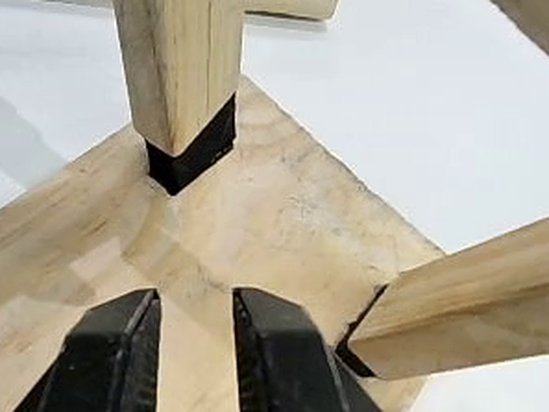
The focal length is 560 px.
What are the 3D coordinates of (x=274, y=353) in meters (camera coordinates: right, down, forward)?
(0.000, 0.019, 0.072)

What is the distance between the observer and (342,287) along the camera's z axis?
0.639 ft

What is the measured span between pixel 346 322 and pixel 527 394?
100 mm

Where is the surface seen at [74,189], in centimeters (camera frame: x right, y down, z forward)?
(-6.6, -0.6, 18.0)

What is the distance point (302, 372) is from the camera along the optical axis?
6.9 centimetres

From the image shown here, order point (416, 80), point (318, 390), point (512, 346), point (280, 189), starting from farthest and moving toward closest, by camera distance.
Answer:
point (416, 80) → point (280, 189) → point (512, 346) → point (318, 390)

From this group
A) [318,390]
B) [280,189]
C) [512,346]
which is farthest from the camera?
[280,189]

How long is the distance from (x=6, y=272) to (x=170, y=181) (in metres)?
0.060

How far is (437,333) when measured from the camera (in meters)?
0.154

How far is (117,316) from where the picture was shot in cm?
8.3

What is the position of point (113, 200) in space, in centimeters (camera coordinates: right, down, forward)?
(-5.3, -0.2, 18.2)

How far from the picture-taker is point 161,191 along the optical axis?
19.0 centimetres

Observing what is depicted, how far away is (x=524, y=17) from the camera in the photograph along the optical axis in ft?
0.329

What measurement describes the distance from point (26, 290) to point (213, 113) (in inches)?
3.04

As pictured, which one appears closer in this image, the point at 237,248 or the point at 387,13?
the point at 237,248

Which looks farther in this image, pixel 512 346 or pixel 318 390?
pixel 512 346

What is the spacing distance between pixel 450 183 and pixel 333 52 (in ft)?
0.290

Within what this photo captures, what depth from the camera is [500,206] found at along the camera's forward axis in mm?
289

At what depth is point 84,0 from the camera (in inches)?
10.08

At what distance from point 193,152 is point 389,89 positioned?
0.154 meters

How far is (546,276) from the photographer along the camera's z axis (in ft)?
0.425
